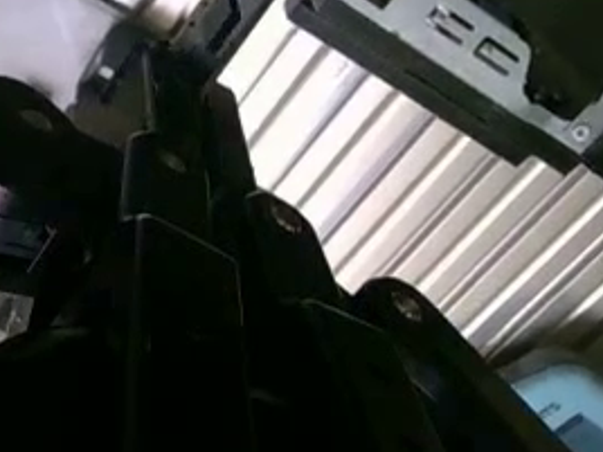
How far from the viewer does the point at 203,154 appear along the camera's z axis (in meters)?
0.136

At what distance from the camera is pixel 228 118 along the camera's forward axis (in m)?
0.146

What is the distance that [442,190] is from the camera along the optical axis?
44.7 cm

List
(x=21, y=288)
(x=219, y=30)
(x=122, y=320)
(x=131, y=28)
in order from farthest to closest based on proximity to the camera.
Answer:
1. (x=131, y=28)
2. (x=219, y=30)
3. (x=21, y=288)
4. (x=122, y=320)

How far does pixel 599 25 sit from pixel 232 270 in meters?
0.202

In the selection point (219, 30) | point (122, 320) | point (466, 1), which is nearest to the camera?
point (122, 320)

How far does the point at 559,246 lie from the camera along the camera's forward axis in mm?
475

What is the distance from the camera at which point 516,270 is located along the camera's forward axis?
0.480m

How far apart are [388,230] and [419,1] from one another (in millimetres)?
250

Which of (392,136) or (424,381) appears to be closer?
(424,381)

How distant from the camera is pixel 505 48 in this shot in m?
0.222

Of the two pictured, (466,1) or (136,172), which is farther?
(466,1)

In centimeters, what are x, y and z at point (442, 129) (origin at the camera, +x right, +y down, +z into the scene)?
(6.4, -4.6, 42.8)

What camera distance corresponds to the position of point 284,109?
41.3cm

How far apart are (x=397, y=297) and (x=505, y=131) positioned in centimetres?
15.2

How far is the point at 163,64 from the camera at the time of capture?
148 mm

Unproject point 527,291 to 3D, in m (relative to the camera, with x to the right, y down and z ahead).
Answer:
(0.114, 0.032, 0.488)

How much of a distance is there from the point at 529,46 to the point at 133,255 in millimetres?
158

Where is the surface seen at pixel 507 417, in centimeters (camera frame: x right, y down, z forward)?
(2.2, 2.1, 10.7)

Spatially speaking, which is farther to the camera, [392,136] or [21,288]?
[392,136]

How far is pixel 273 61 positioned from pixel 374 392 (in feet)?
1.062

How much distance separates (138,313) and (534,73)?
0.171 meters

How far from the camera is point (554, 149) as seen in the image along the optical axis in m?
0.257
